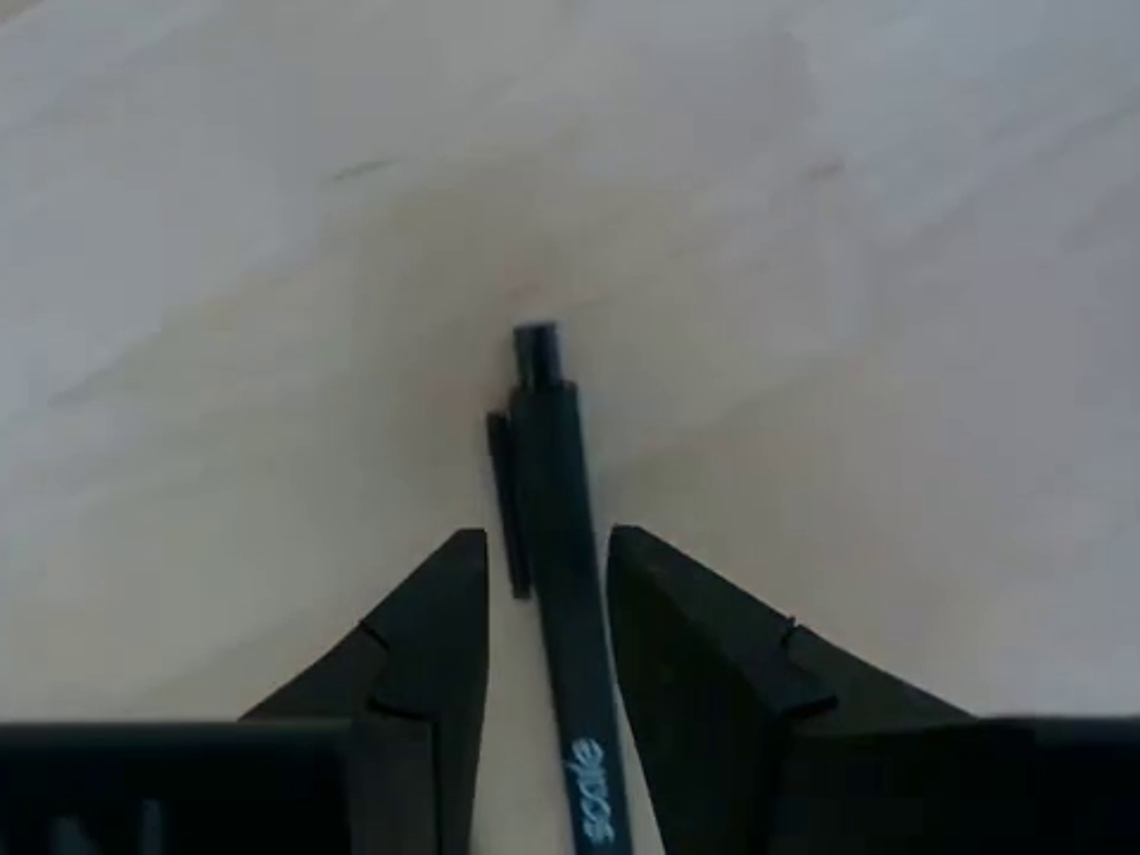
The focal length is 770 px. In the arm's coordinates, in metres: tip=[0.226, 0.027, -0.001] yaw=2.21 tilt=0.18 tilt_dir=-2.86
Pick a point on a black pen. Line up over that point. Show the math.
Black pen: pixel (535, 407)
Going straight down, the gripper lands at: (536, 553)
Offset right in the image ≈ 0.000 m
Offset up in the image ≈ 0.021 m
Image right, in the arm's axes = (cos(yaw), sin(yaw)) = (cos(2.21), sin(2.21)) = (-0.597, 0.803)
Image up, in the arm's axes = (-sin(yaw), cos(yaw)) = (-0.803, -0.597)
Move = offset right × image right + offset up × image up = 0.000 × (-0.597, 0.803) + 0.021 × (-0.803, -0.597) = (-0.017, -0.013) m
Goal = tip + move = (0.226, 0.027) + (-0.017, -0.013) = (0.209, 0.014) m
Length of the move = √((-0.017)² + (-0.013)²) = 0.021 m
Lined up before moving (within 0.02 m)? 0.021 ≥ 0.02, so no
